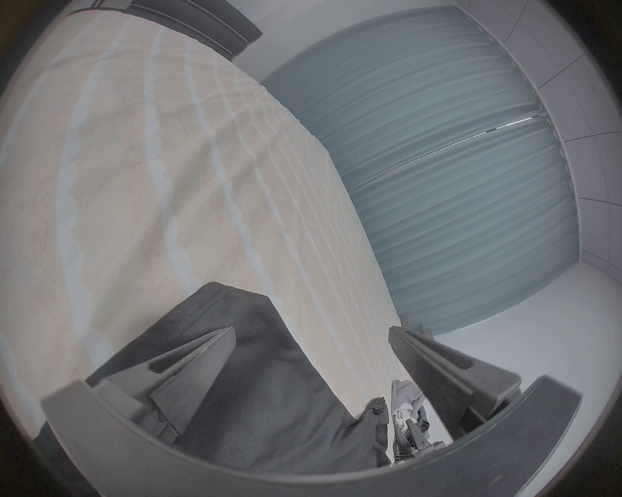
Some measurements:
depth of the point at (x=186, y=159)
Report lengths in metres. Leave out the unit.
0.131
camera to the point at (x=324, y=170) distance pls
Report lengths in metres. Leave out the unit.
0.724
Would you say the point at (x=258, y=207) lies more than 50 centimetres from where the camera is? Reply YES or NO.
NO
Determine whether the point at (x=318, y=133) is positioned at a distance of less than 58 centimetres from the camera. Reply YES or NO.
NO
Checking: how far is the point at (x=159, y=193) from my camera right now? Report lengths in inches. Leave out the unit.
4.0
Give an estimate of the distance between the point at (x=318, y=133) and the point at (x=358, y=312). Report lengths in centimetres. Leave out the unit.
162.1
